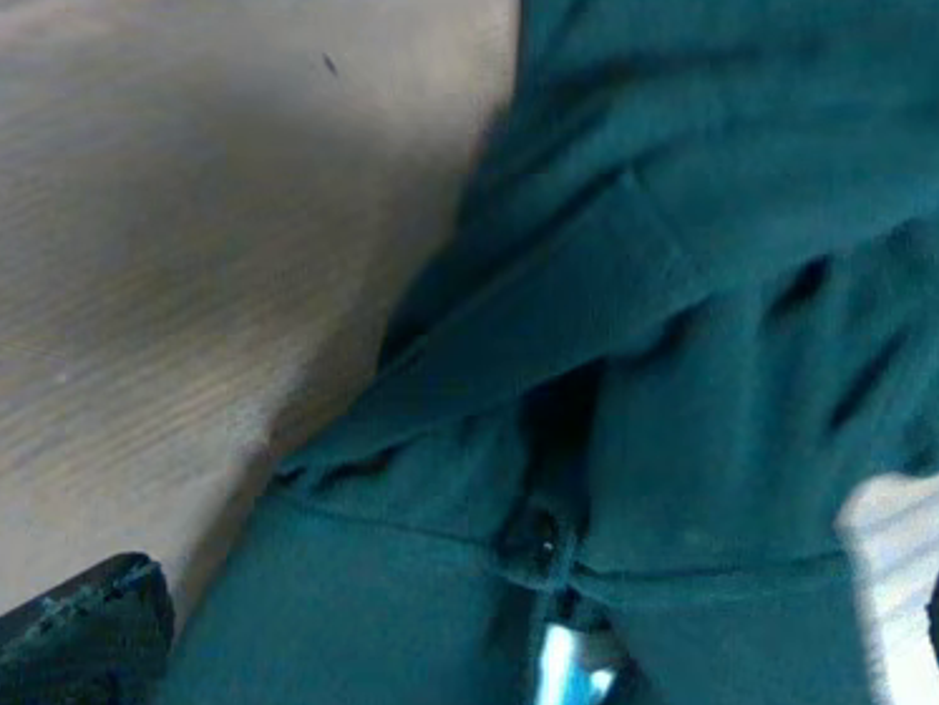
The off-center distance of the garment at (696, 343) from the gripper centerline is 0.04m to the right.
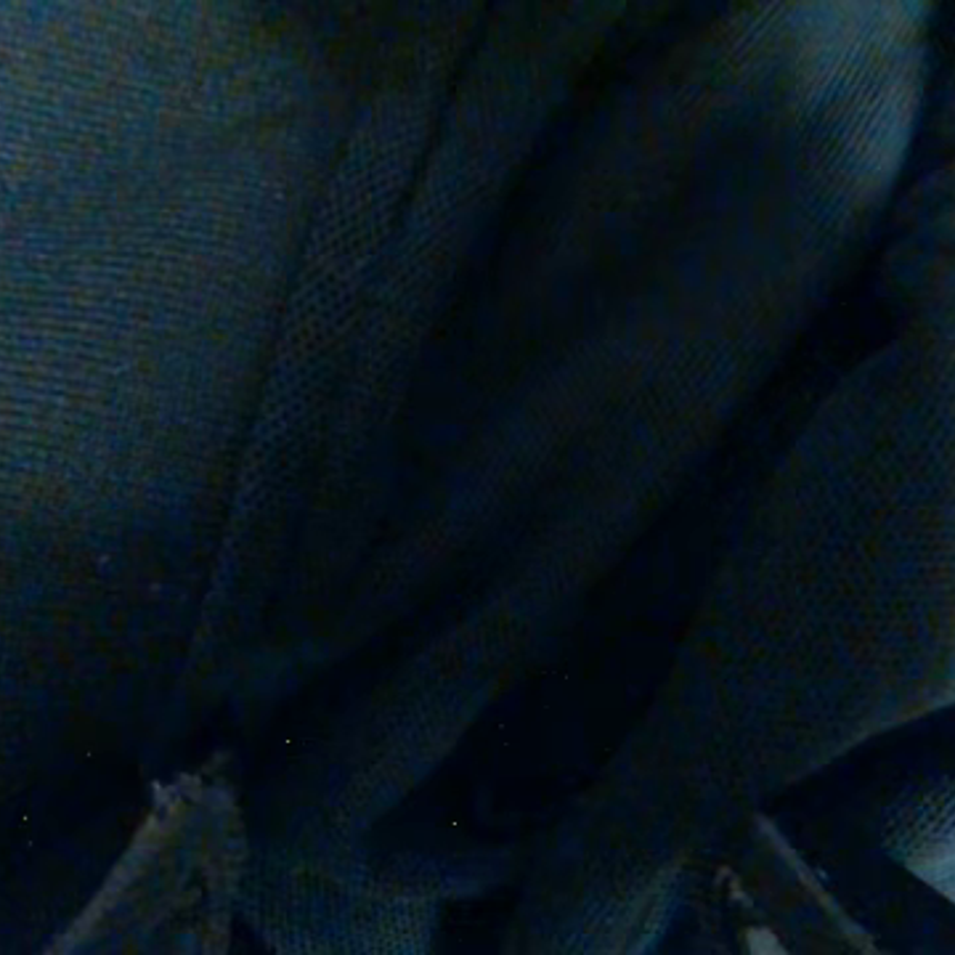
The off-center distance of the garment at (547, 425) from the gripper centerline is 0.01m to the right.
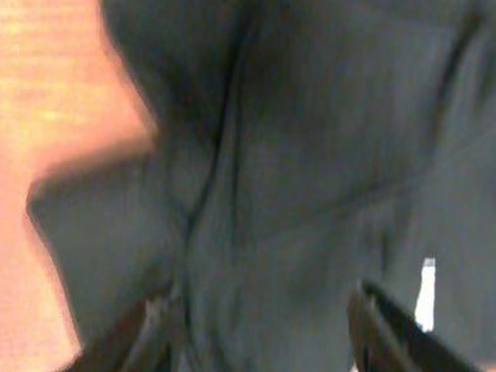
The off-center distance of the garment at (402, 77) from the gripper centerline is 0.08m to the right.
